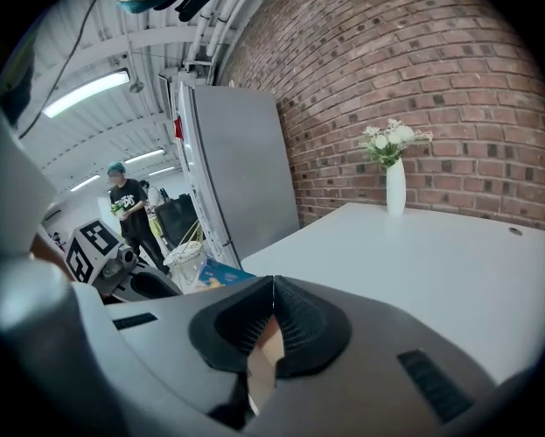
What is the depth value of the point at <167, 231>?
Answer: 130.8 centimeters.
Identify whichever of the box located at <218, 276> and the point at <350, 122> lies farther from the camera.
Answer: The point at <350, 122>.
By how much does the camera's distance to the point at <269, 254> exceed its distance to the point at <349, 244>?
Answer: 5.4 centimeters.
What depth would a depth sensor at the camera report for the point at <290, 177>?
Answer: 84.4 centimeters.
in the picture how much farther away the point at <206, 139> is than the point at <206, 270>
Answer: 36.2 centimeters.
